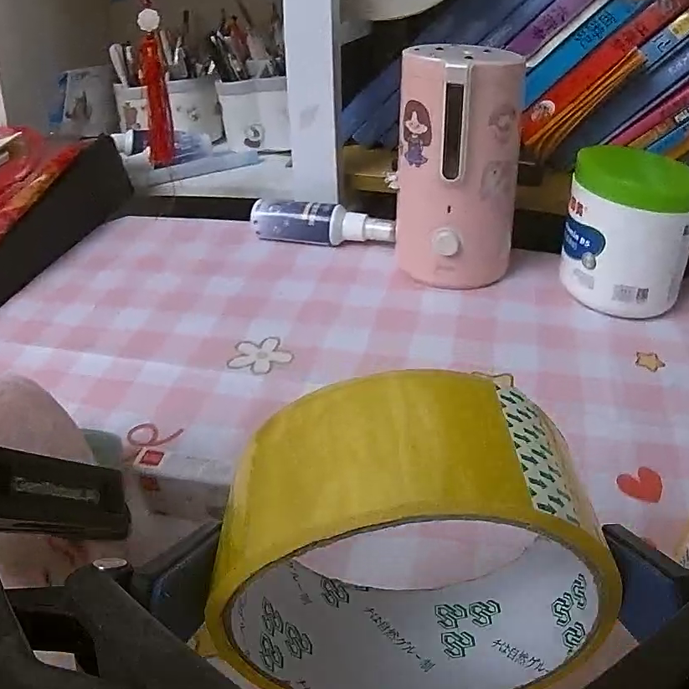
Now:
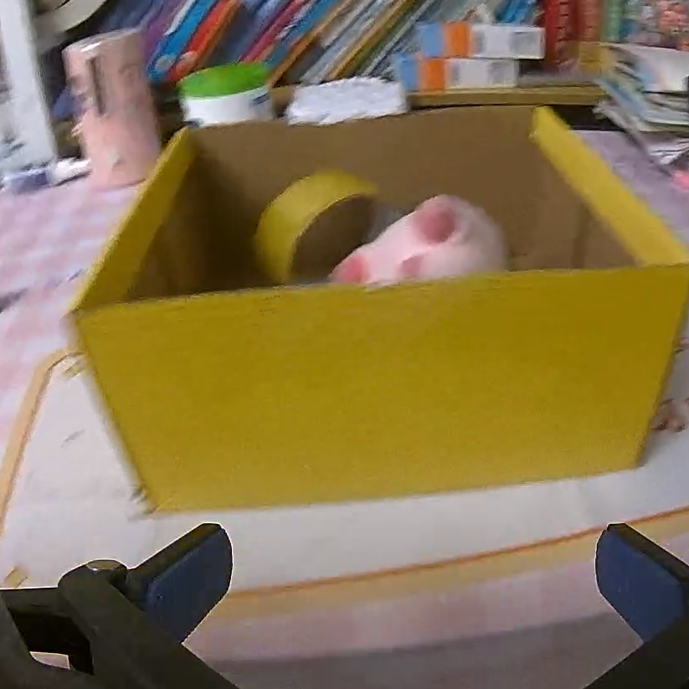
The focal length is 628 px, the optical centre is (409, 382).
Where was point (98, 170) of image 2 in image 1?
[412, 249]
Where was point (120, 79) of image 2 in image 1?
[488, 130]
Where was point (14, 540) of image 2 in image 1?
out of view
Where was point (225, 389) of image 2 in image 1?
out of view
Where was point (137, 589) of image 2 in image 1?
on the gripper
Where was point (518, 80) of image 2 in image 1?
out of view
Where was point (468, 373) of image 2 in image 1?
out of view
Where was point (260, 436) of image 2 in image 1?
out of view
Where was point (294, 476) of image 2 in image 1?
out of view
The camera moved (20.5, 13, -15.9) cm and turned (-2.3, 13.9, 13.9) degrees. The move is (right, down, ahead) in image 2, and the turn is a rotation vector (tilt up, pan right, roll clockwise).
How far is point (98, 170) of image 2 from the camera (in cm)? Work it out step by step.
Same point in image 1: (412, 249)
Lens distortion: too large to triangulate
Estimated depth ≈ 57.2 cm
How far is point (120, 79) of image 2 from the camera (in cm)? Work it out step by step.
Same point in image 1: (488, 130)
Lens distortion: too large to triangulate
Estimated depth ≈ 51.7 cm
